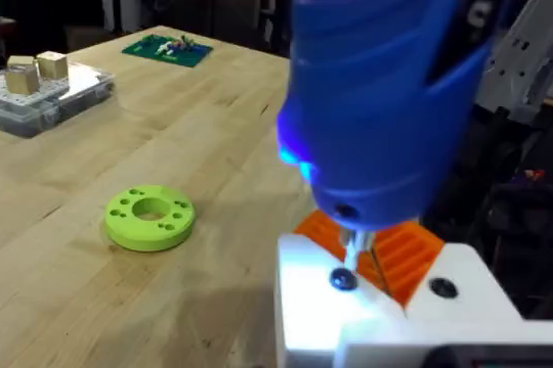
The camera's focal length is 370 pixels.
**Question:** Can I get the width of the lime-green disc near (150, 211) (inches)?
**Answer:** About 3.4 in.

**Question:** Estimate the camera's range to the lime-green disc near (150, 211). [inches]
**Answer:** About 16.1 in.

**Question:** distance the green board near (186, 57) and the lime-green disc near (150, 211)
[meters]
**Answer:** About 0.543 m.

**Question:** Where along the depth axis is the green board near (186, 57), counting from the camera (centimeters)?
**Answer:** About 84.6 cm.

